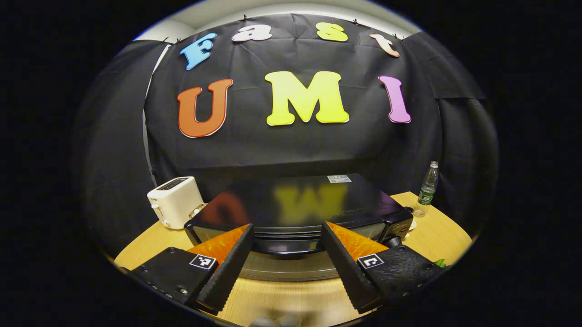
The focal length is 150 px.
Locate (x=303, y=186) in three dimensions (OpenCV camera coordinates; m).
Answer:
(0.025, 0.039, 0.257)

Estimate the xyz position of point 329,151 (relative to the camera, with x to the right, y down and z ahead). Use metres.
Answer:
(0.148, -0.064, 0.514)

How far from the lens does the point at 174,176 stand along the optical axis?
537 millimetres

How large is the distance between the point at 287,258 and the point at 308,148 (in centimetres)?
43.7

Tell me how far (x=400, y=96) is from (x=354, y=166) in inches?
18.58

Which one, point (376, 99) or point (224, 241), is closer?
point (224, 241)

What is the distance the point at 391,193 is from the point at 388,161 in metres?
0.187

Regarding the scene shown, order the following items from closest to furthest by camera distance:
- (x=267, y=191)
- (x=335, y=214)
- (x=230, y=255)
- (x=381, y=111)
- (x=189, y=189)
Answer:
(x=230, y=255) < (x=335, y=214) < (x=267, y=191) < (x=189, y=189) < (x=381, y=111)

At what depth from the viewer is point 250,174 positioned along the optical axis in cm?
52.7

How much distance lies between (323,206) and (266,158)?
37.2 cm

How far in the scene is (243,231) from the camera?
0.401ft

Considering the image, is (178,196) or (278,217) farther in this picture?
(178,196)

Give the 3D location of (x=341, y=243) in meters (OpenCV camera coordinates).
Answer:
(0.040, 0.067, 0.092)

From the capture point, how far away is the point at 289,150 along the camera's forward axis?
51.4 cm

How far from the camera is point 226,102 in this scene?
47.8 centimetres

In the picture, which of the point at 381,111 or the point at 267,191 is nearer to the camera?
the point at 267,191

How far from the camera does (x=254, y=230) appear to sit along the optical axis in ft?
0.466

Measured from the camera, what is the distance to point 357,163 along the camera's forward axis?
1.710 ft

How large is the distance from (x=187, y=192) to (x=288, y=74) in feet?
2.036

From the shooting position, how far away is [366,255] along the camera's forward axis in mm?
73

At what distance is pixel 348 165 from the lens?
1.711ft

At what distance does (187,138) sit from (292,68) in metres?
0.551

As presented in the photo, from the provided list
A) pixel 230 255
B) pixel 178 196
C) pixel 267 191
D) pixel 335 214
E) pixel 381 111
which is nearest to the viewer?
pixel 230 255
